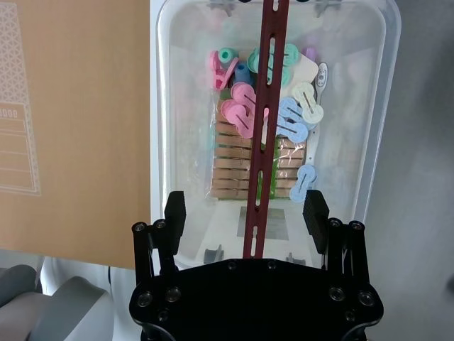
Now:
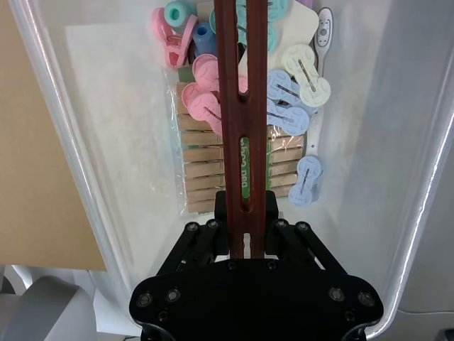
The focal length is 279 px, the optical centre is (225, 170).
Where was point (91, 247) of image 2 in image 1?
[125, 247]
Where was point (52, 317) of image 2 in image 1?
[80, 312]
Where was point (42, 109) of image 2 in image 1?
[112, 126]
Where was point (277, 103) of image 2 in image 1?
[286, 120]
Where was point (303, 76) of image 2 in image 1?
[306, 102]
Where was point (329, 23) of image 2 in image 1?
[325, 72]
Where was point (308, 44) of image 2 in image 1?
[310, 83]
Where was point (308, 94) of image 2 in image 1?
[308, 114]
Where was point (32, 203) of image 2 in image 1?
[85, 203]
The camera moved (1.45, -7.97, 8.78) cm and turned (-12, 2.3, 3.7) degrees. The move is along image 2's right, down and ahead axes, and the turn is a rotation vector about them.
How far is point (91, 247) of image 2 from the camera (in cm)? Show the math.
Same point in image 1: (125, 247)
Lens distortion: small
With the camera's turn undone = (125, 247) rotated by (12, -2.3, -3.7) degrees = (119, 194)
Shift in y = 194 − 247 = -53 px
Pixels from centre = 194 − 170 = 24 px
Depth = (focal length × move down − pixels from centre × move ahead) ÷ shift = (279 × (-7.97) − 24 × 8.78) ÷ (-53) = (-2223.63 − 210.72) ÷ (-53) = -2434.35 ÷ (-53) = 45.9 cm
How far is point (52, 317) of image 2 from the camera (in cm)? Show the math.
Same point in image 1: (80, 312)
Lens distortion: small
With the camera's turn undone = (80, 312) rotated by (12, -2.3, -3.7) degrees = (85, 255)
Shift in y = 255 − 317 = -62 px
Pixels from centre = 255 − 170 = 85 px
Depth = (focal length × move down − pixels from centre × move ahead) ÷ shift = (279 × (-7.97) − 85 × 8.78) ÷ (-62) = (-2223.63 − 746.3) ÷ (-62) = -2969.93 ÷ (-62) = 47.9 cm
